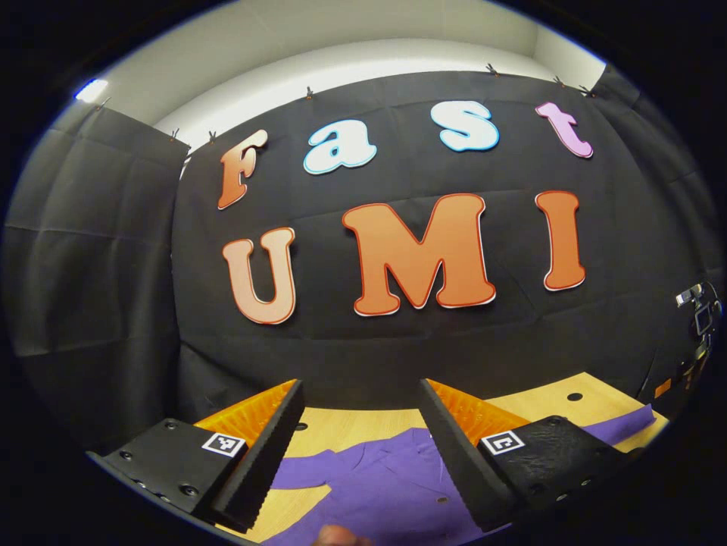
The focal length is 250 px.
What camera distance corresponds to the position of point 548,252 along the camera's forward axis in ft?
1.728

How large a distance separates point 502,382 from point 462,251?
0.509 m

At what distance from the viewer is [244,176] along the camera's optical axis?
79.6 centimetres

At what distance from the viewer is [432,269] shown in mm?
600

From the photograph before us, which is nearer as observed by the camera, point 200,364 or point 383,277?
point 383,277

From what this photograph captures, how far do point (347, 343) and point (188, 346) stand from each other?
0.762 m

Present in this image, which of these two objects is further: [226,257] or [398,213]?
[226,257]

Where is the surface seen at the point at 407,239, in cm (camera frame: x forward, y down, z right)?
(61.0, -9.9, 11.4)

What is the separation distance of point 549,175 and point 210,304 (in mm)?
1278

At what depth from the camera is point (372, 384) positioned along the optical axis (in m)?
0.691

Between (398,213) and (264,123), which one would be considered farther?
(264,123)

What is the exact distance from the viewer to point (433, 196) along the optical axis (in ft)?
1.956

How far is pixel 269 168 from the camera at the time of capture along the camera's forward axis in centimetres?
76.1

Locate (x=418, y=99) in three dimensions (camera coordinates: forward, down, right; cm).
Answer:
(59.9, -65.9, 18.5)

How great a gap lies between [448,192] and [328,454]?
0.861 m

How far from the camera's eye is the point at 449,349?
62.6cm

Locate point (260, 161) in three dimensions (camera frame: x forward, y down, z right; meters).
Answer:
(0.780, -0.486, -0.394)

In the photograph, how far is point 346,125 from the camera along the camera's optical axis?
67.1cm

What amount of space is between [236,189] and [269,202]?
204mm

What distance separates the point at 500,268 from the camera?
573mm

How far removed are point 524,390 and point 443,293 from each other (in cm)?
54.2
